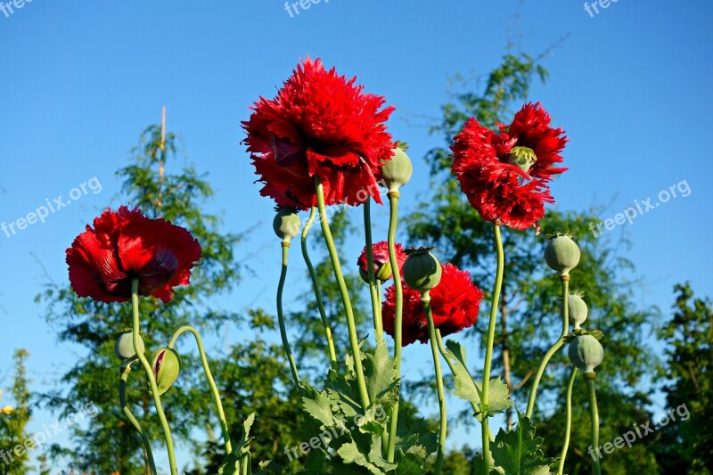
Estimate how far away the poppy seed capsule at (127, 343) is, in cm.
114.8
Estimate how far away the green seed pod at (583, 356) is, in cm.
116.6
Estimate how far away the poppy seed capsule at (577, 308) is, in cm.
123.0
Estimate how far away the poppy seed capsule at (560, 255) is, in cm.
118.3
